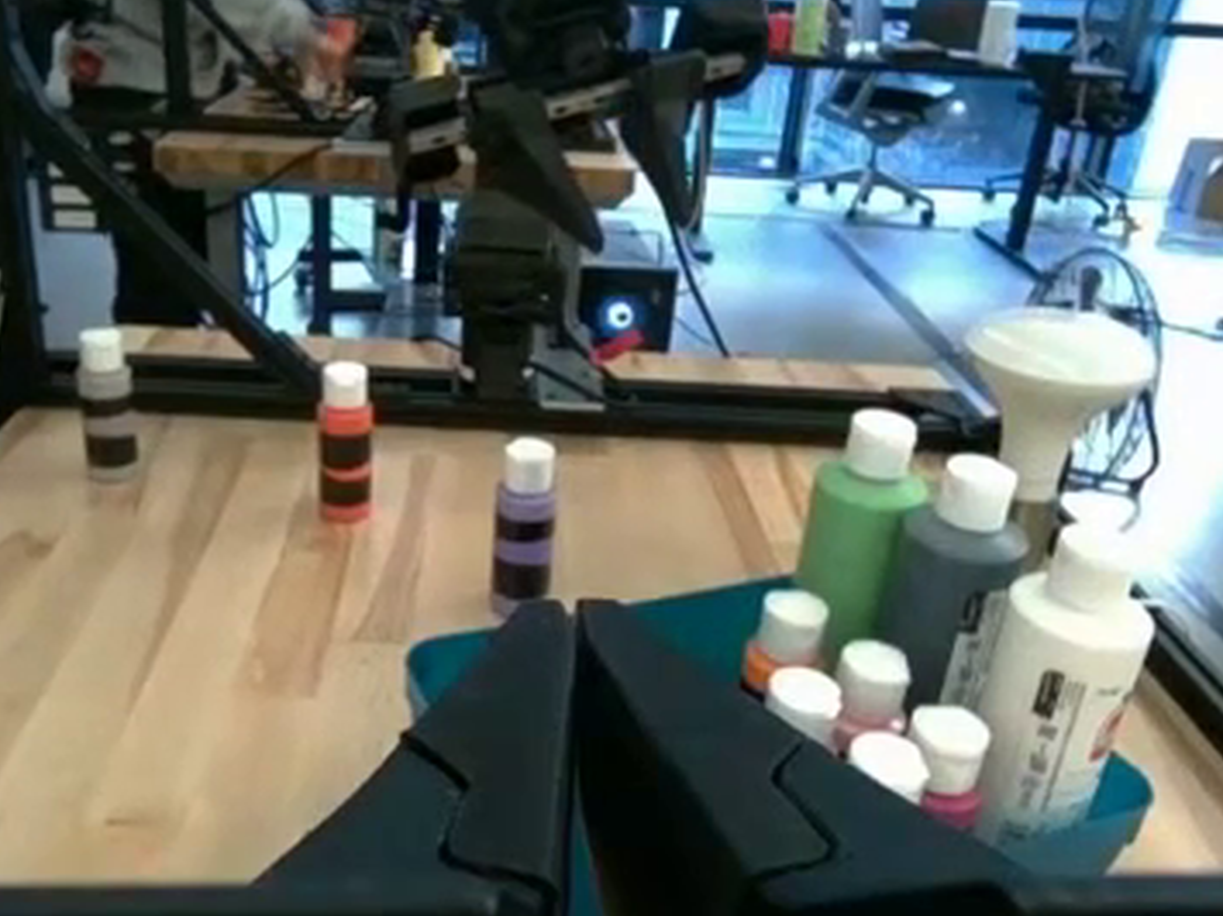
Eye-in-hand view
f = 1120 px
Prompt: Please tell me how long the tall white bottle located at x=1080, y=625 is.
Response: About 4.5 in

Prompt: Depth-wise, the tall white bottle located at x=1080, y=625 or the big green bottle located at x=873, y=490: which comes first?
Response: The tall white bottle

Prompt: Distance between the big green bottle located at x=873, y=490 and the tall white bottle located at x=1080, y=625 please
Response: About 4.2 in

